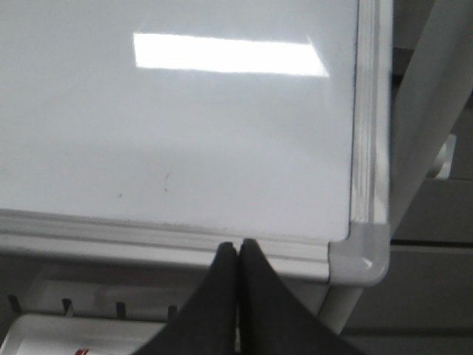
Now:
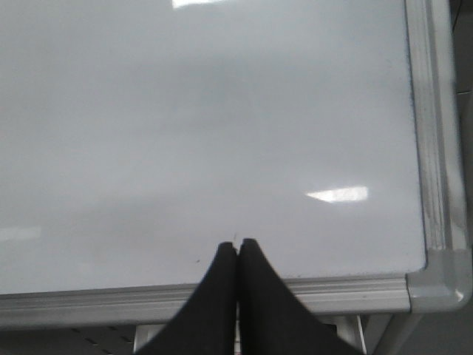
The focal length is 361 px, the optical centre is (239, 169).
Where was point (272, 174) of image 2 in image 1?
[214, 122]
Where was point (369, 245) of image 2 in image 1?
[298, 207]
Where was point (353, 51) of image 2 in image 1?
[309, 28]
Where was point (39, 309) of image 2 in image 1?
out of view
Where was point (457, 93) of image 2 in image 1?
[392, 83]
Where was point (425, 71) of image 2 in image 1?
[367, 59]
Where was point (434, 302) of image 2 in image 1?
[352, 272]
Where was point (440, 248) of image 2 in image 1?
[362, 220]
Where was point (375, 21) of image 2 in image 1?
[331, 8]
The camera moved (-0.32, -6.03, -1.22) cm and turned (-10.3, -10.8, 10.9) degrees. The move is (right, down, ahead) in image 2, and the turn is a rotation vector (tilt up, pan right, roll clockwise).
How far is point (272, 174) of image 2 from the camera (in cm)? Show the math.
Same point in image 1: (214, 122)
Lens distortion: small
Without the rotation = (214, 122) rotated by (10.3, 10.8, -10.9) degrees = (267, 53)
Disparity in y = 53 - 174 = -121 px
Pixels from centre = 53 - 169 = -116 px
Depth = (focal length * move down - pixels from centre * move ahead) / disparity = (361 * (-6.03) - (-116) * (-1.22)) / (-121) = (-2176.83 - 141.52) / (-121) = -2318.35 / (-121) = 19.2 cm
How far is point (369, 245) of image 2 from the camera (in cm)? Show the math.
Same point in image 1: (298, 207)
Lens distortion: small
Without the rotation = (298, 207) rotated by (10.3, 10.8, -10.9) degrees = (371, 123)
Disparity in y = 123 - 245 = -122 px
Pixels from centre = 123 - 169 = -46 px
Depth = (focal length * move down - pixels from centre * move ahead) / disparity = (361 * (-6.03) - (-46) * (-1.22)) / (-122) = (-2176.83 - 56.12) / (-122) = -2232.95 / (-122) = 18.3 cm
